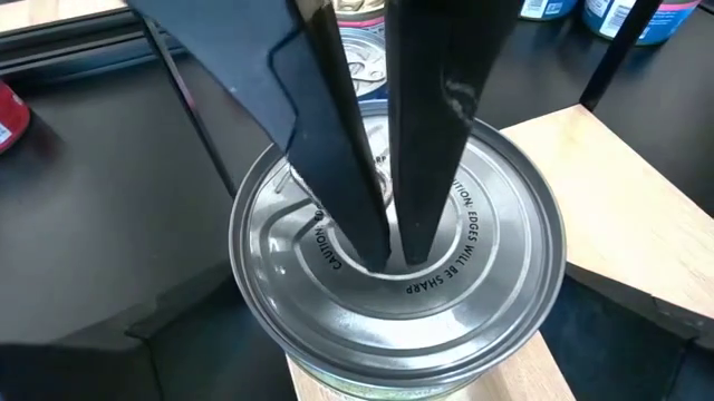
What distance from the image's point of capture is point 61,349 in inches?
1.68

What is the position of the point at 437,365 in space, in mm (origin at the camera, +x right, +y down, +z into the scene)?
(16, 34, 75)

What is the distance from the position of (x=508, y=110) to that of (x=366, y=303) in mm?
234

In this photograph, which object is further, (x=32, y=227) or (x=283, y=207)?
(x=32, y=227)

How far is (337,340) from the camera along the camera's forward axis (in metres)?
0.078

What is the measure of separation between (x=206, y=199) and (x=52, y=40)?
0.243 m

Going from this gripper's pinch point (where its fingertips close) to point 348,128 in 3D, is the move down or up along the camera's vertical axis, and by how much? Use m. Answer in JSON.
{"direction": "up", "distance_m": 0.031}

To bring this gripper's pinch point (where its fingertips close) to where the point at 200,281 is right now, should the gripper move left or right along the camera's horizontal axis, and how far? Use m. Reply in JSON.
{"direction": "left", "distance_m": 0.047}

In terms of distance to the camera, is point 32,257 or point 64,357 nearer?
point 64,357

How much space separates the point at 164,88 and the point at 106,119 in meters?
0.049

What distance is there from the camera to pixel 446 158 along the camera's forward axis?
62mm

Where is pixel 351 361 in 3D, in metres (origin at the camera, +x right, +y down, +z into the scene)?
(-0.002, 0.033, 0.076)

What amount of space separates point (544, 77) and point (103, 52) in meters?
0.373

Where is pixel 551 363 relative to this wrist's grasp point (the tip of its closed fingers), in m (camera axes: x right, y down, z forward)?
(0.059, 0.039, 0.020)

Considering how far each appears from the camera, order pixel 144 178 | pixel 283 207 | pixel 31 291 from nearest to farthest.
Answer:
pixel 283 207
pixel 31 291
pixel 144 178

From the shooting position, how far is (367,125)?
10.6cm

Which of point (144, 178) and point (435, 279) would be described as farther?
point (144, 178)

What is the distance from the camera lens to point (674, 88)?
0.920 ft

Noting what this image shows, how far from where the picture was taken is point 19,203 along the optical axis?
0.752 feet

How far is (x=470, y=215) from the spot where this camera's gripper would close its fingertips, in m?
0.030

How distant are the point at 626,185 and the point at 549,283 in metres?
0.129

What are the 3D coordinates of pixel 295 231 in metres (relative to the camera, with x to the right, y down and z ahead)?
(-0.016, 0.007, 0.091)

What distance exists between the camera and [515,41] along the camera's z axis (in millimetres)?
319

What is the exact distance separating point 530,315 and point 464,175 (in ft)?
0.125

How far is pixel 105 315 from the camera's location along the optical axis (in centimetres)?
18.7

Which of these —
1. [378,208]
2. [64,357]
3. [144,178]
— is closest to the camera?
[64,357]

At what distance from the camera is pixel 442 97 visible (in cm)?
5.3
